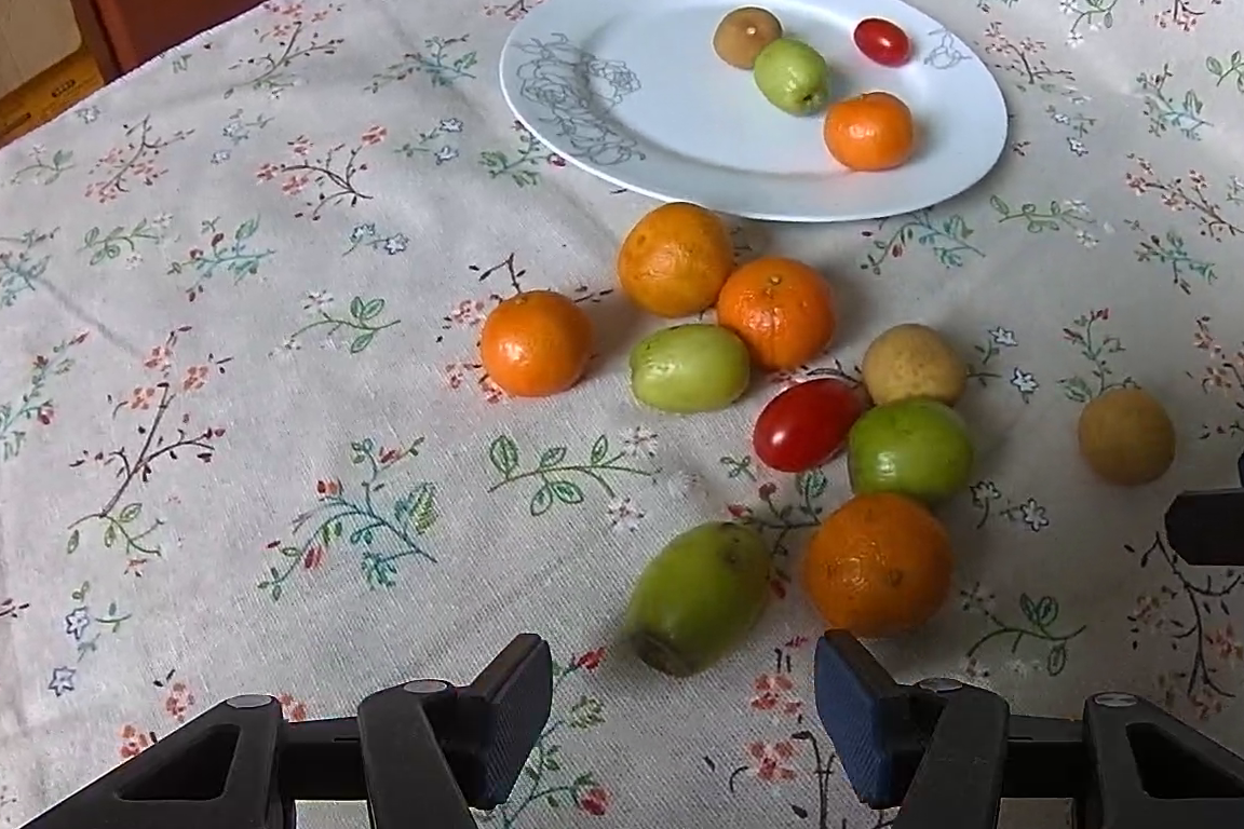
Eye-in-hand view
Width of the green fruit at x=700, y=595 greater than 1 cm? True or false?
true
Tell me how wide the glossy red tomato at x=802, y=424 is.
Just about 2.1 cm.
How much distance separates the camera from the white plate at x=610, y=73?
Its depth is about 30.2 cm.
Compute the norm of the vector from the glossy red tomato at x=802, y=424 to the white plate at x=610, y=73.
Somewhere around 18.8 cm.
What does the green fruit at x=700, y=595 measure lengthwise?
I'd guess 3.8 cm.
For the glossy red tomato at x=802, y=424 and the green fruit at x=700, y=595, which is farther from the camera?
I'd go with the glossy red tomato.
